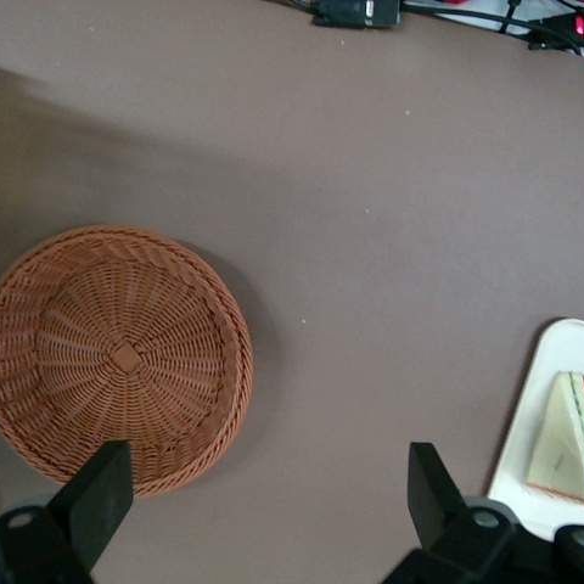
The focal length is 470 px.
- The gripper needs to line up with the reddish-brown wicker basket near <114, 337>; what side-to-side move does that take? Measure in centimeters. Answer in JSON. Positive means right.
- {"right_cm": -20.3}
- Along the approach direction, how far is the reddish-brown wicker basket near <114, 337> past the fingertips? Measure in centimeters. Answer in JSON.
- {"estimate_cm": 36.3}
